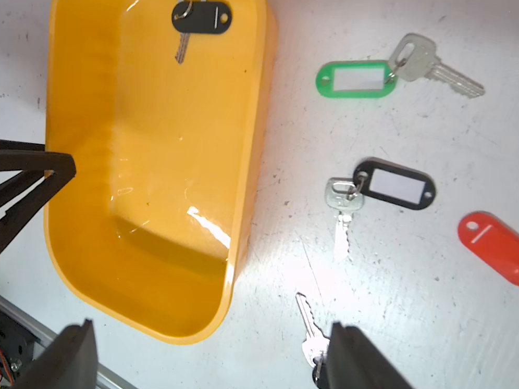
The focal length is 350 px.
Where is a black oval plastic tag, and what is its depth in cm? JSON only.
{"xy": [385, 182], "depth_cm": 23.1}
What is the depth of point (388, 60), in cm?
22.2
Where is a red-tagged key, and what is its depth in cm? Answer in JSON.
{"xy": [490, 238], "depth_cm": 21.0}
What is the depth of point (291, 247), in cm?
26.6
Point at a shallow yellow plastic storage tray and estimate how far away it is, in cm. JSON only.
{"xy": [159, 127], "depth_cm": 30.1}
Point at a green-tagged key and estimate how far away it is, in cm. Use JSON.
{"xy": [347, 79], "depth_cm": 23.4}
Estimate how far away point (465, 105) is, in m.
0.21
